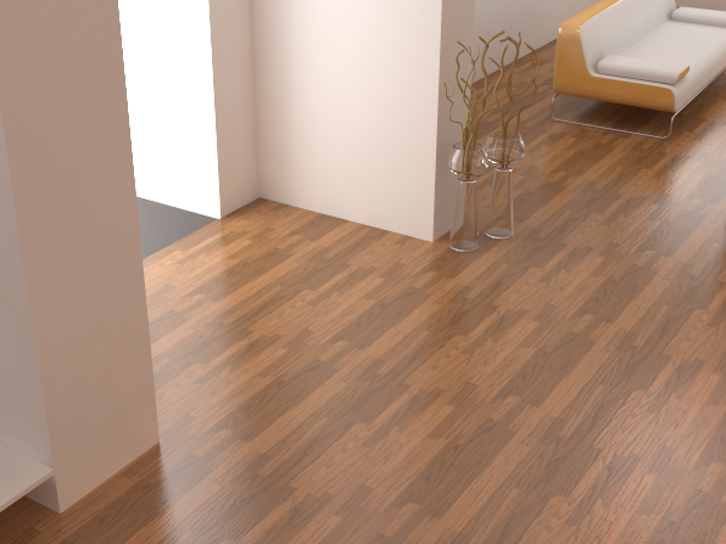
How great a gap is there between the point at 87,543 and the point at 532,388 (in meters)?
1.85

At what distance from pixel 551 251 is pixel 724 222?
105cm

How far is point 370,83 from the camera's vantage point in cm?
543

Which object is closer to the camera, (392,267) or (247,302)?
(247,302)

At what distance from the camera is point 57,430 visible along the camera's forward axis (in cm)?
351

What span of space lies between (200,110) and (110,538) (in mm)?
2742

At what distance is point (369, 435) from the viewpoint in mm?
4056

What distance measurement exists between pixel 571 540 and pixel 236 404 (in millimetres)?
1406

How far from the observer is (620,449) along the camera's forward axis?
3987mm

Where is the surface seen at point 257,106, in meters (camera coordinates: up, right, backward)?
(0.91, -0.58, -5.88)

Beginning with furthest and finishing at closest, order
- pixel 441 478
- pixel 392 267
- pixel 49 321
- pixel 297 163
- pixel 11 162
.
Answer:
pixel 297 163, pixel 392 267, pixel 441 478, pixel 49 321, pixel 11 162

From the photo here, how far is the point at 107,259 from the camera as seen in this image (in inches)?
139

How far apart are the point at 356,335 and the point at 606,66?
327 cm

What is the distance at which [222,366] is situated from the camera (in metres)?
4.48

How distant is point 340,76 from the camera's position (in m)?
5.51

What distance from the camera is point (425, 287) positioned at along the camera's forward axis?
5136 millimetres

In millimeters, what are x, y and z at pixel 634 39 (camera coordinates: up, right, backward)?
(1662, 1933, -7788)

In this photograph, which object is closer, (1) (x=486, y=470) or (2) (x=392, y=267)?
(1) (x=486, y=470)

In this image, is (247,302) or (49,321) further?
(247,302)

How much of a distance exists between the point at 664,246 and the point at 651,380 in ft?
4.38

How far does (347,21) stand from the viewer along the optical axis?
5.36 m

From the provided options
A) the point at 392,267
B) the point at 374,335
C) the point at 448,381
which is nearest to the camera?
the point at 448,381

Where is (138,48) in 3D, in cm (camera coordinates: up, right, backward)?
(119, -120, -572)
